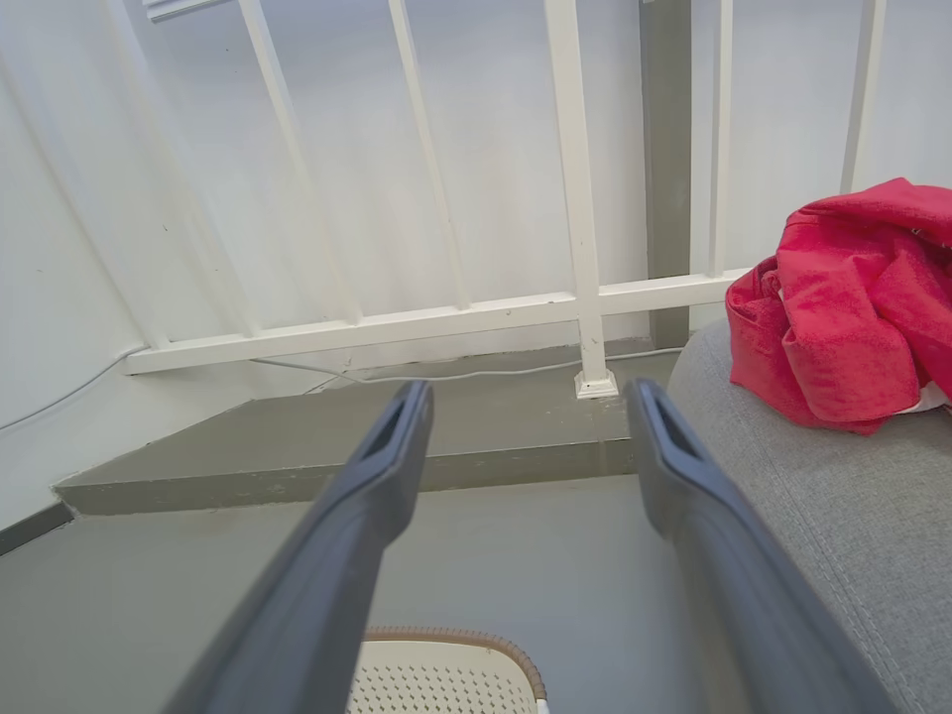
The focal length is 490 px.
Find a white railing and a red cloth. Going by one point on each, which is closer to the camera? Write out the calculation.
White railing: at (597, 300), depth ≈ 79.9 cm
Red cloth: at (923, 286), depth ≈ 27.6 cm
Comparison: 27.6 < 79.9
Closer: red cloth
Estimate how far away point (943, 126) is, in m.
0.859
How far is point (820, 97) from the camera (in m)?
0.838
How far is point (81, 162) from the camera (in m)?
0.781
